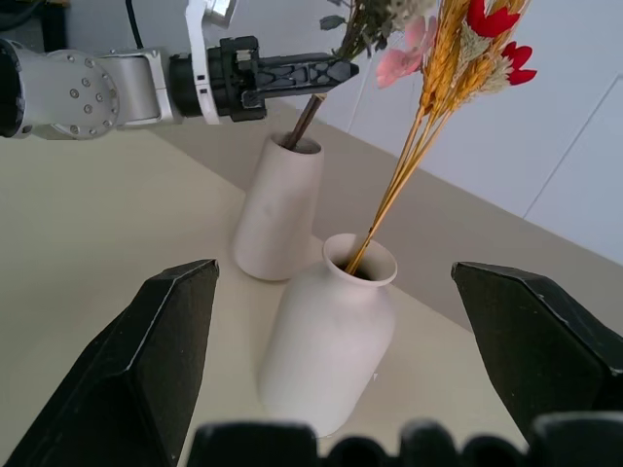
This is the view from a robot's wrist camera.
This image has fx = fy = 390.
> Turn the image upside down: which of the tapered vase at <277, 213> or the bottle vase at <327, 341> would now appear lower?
The tapered vase
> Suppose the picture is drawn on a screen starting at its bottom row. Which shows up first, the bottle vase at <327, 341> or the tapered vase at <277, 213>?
The bottle vase
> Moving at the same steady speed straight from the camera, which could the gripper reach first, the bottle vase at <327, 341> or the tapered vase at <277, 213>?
The bottle vase
